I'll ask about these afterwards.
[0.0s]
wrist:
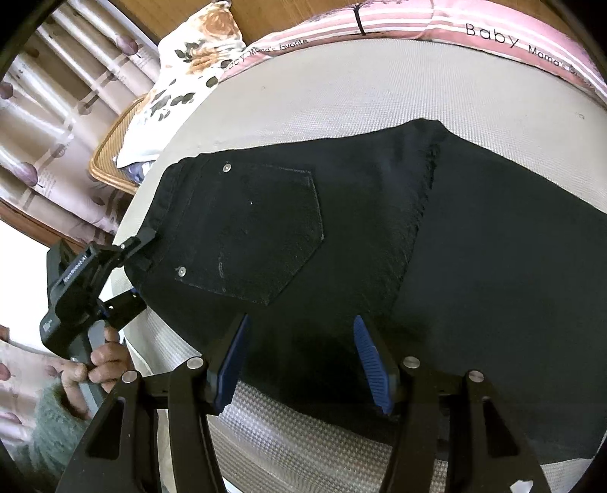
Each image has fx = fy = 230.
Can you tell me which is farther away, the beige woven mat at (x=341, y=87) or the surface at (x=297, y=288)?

the beige woven mat at (x=341, y=87)

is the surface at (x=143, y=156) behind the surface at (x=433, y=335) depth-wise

yep

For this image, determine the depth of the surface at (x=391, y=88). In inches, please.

about 8.3 inches

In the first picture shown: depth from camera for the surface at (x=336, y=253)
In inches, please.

about 5.8 inches

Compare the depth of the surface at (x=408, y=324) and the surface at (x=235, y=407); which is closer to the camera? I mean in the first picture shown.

the surface at (x=408, y=324)

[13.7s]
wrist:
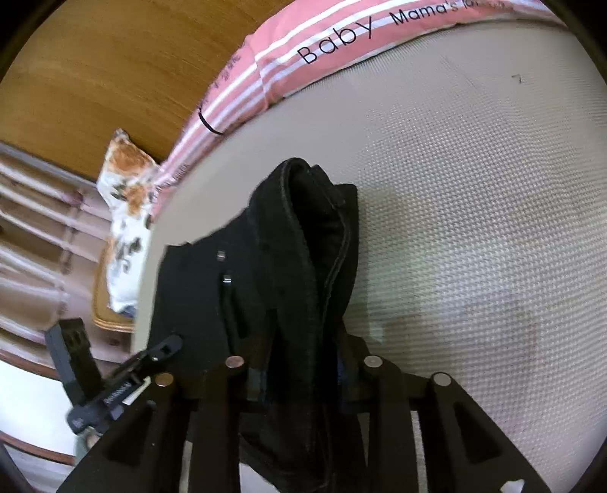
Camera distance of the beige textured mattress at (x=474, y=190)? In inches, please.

about 4.0 inches

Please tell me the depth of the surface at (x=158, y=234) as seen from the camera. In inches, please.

about 19.8 inches

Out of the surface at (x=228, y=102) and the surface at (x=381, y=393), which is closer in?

the surface at (x=381, y=393)

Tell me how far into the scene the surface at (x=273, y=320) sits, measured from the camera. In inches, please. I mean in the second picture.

about 4.2 inches

